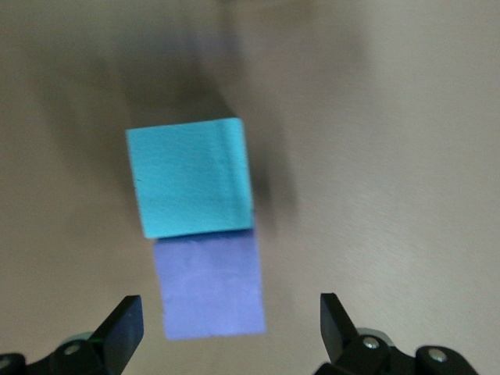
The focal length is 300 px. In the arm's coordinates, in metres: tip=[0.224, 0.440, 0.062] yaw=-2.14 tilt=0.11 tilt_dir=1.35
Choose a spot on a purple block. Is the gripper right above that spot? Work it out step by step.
Purple block: pixel (208, 284)
Going straight down, the gripper lands at: (234, 290)
Offset right in the image ~ -0.014 m
Offset up in the image ~ 0.004 m
Image right, in the arm's axes = (cos(yaw), sin(yaw)) = (cos(-2.14), sin(-2.14)) = (-0.539, -0.842)
Image up, in the arm's axes = (-sin(yaw), cos(yaw)) = (0.842, -0.539)
Move = offset right * image right + offset up * image up = -0.014 * (-0.539, -0.842) + 0.004 * (0.842, -0.539) = (0.011, 0.010) m
Goal = tip + move = (0.224, 0.440) + (0.011, 0.010) = (0.235, 0.450) m
Length of the move = sqrt(0.011**2 + 0.010**2) = 0.015 m
Lined up (within 0.02 m)? 0.015 < 0.02, so yes
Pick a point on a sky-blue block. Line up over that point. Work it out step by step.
Sky-blue block: pixel (191, 177)
Going straight down, the gripper lands at: (234, 290)
Offset right in the image ~ -0.022 m
Offset up in the image ~ 0.066 m
Image right, in the arm's axes = (cos(yaw), sin(yaw)) = (cos(-2.14), sin(-2.14)) = (-0.539, -0.842)
Image up, in the arm's axes = (-sin(yaw), cos(yaw)) = (0.842, -0.539)
Move = offset right * image right + offset up * image up = -0.022 * (-0.539, -0.842) + 0.066 * (0.842, -0.539) = (0.067, -0.017) m
Goal = tip + move = (0.224, 0.440) + (0.067, -0.017) = (0.291, 0.423) m
Length of the move = sqrt(0.067**2 + (-0.017)**2) = 0.069 m
Already lined up (within 0.02 m)? 0.069 >= 0.02, so no
